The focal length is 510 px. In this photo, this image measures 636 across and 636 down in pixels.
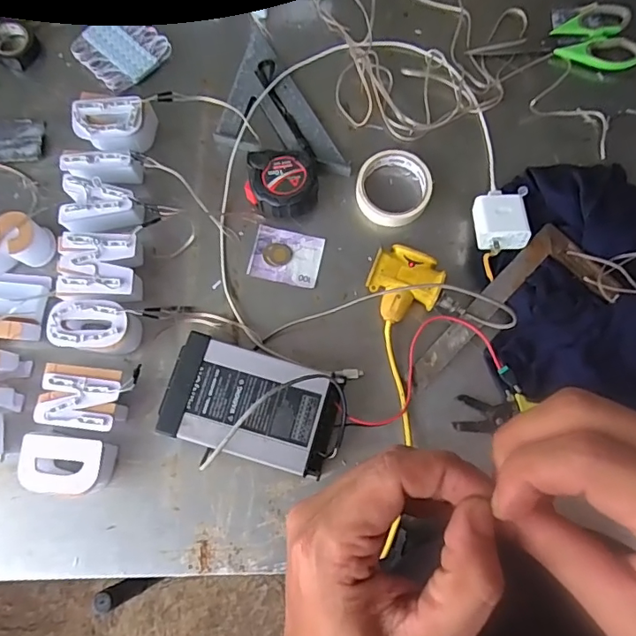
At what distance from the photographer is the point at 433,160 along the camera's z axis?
0.655 metres

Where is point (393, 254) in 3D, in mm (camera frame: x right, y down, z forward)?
(86, -72, 576)

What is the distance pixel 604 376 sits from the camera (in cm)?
54.7

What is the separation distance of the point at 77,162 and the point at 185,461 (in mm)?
368

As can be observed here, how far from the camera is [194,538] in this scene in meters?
0.543

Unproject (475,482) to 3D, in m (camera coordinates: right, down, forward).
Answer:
(0.060, 0.062, 0.192)

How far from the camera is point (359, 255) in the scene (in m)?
0.616

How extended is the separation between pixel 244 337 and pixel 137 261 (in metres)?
0.167

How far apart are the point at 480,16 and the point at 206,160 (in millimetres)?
427

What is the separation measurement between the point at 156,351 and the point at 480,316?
0.377m

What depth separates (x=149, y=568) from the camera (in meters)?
0.536

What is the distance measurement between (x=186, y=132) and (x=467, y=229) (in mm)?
382

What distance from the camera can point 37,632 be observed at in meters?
1.202

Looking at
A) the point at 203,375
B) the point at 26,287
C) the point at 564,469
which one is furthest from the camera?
the point at 26,287

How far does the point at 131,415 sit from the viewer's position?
22.77 inches

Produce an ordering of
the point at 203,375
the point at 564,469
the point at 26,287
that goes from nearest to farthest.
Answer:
the point at 564,469 < the point at 203,375 < the point at 26,287

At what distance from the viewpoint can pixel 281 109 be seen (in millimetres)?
652

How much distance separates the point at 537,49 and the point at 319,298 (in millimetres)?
460

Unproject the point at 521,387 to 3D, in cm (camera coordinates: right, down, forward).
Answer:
(22.9, 7.8, 57.1)

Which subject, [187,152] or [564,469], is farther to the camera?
[187,152]

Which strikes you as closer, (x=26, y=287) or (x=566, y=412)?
(x=566, y=412)

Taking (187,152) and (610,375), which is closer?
(610,375)

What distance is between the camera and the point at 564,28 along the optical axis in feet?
2.288
